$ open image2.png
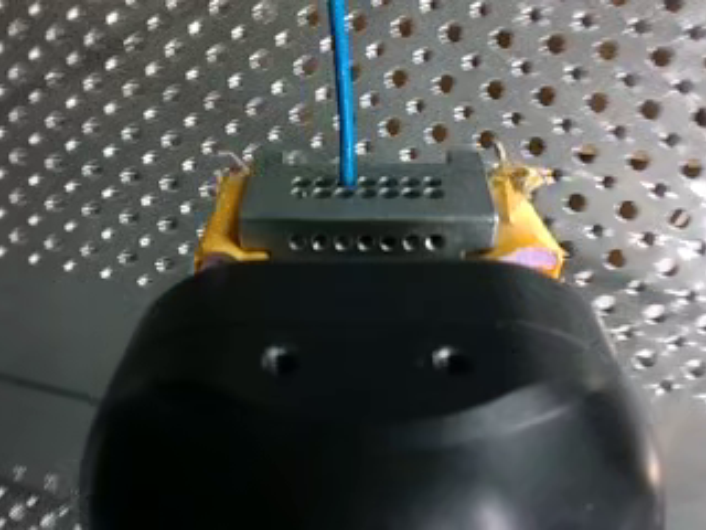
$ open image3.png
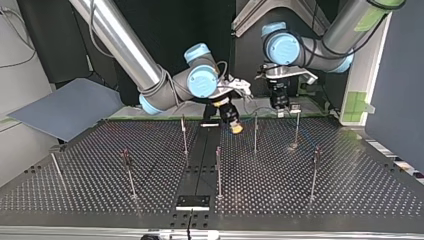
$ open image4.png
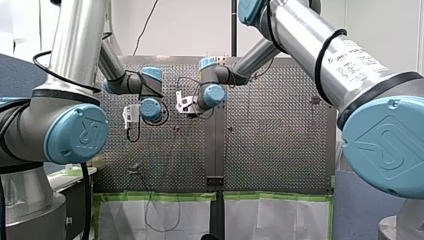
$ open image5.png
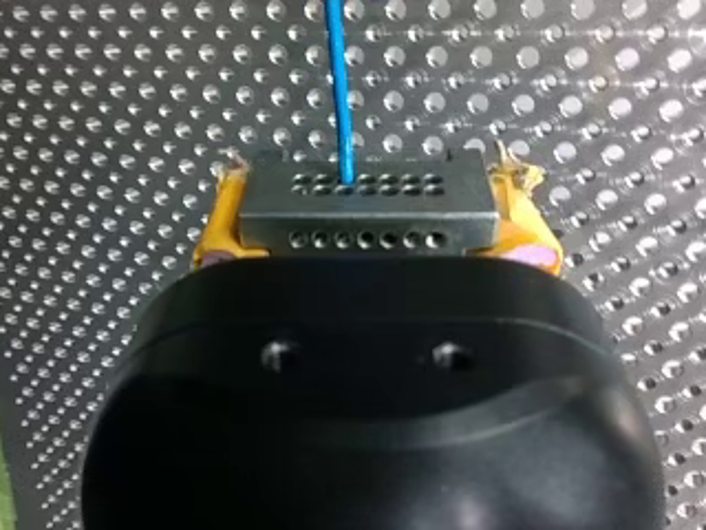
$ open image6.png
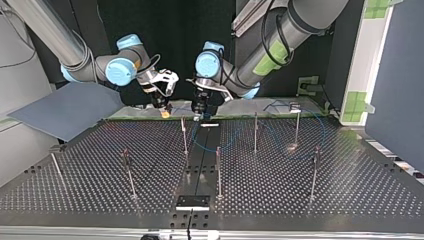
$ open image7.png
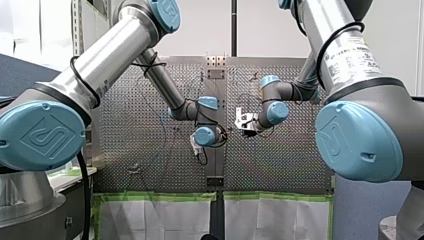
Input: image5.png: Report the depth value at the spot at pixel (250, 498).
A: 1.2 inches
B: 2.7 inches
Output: B
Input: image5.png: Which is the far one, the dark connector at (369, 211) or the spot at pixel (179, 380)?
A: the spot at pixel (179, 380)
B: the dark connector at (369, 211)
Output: B
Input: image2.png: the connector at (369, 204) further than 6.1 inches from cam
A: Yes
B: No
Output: B
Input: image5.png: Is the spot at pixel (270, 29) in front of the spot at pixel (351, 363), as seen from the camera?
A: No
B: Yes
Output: A
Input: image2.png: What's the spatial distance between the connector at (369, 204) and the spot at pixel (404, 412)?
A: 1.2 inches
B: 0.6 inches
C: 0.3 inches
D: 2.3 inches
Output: D
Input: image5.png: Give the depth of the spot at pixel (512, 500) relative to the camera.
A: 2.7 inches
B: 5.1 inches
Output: A
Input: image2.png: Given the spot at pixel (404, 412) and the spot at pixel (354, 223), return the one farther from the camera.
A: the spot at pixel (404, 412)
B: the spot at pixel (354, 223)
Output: B
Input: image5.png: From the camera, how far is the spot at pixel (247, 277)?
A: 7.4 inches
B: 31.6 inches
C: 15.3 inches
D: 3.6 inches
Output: D
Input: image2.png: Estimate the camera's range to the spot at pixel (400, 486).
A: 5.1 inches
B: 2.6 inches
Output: B
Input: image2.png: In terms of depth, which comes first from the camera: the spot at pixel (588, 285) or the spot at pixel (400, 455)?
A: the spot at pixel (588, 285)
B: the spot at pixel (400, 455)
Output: B
